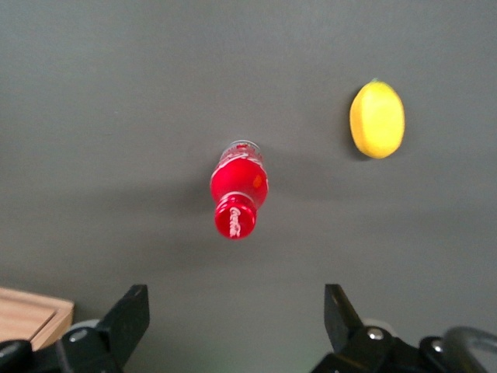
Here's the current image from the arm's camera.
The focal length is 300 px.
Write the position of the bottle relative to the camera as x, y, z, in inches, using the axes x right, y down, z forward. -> (-0.4, -0.2, 8.6)
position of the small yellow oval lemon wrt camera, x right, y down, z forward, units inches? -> (5.2, -3.2, 12.4)
